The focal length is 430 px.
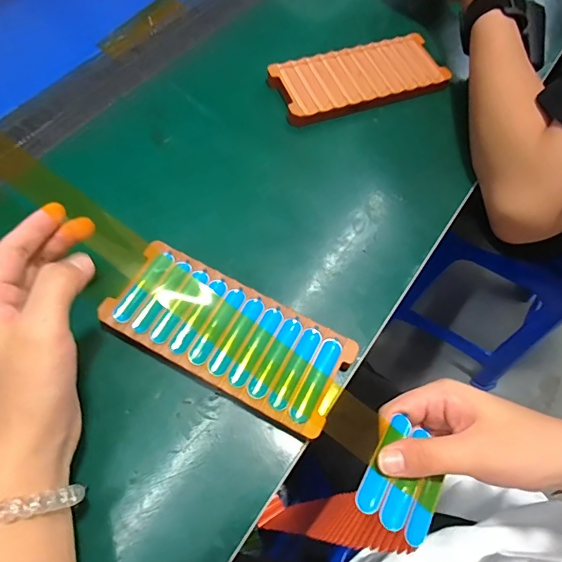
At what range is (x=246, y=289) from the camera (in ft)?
1.050

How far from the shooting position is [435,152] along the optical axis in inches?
16.16

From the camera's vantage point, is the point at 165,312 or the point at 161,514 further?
the point at 165,312

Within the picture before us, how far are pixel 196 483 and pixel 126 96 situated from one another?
1.166 feet

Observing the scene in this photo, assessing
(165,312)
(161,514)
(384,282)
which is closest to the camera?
(161,514)

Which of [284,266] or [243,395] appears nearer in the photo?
[243,395]

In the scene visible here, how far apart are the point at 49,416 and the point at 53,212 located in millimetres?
127

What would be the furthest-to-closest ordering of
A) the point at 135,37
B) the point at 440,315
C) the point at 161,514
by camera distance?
the point at 440,315
the point at 135,37
the point at 161,514

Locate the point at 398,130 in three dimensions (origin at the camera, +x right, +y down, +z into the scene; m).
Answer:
(0.115, -0.148, 0.420)

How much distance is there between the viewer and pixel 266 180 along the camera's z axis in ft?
1.264

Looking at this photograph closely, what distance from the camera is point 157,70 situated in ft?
1.457

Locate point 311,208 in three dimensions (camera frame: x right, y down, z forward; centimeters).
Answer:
(2.7, -6.4, 37.7)

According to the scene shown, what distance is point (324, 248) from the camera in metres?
0.360

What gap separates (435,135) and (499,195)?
0.096 metres

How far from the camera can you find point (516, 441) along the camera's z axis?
0.827 feet

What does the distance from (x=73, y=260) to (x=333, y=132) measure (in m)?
0.281

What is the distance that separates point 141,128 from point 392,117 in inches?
9.61

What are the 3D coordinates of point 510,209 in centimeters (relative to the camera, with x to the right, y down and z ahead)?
(19.3, -6.0, 36.0)

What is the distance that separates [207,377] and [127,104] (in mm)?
284

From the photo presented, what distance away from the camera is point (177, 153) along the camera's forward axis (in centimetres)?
38.8

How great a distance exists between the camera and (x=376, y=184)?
391mm

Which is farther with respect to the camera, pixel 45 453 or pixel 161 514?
pixel 161 514

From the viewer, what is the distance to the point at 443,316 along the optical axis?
1.182 m
